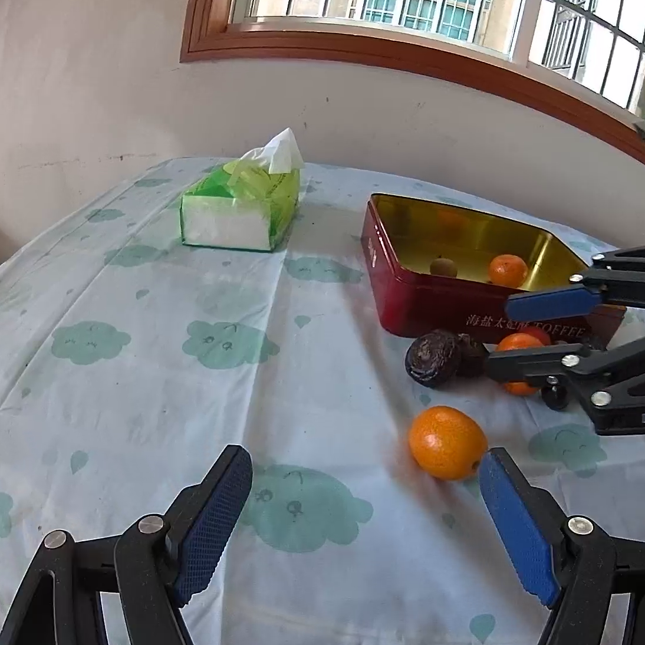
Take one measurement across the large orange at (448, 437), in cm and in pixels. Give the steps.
Physical size ≈ 3.5 cm
Opposite edges: (428, 474), (462, 412)
Apparent size = √((462 − 428)² + (474 − 412)²) = 71 px
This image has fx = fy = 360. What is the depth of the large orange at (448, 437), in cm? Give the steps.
Depth = focal length × physical size / apparent size = 360 × 3.5 / 71 = 17.7 cm
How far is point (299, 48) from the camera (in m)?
0.542
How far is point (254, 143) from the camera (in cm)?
69.7
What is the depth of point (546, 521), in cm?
7.4
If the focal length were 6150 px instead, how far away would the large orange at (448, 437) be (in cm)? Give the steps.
Depth = focal length × physical size / apparent size = 6150 × 3.5 / 71 = 303.2 cm
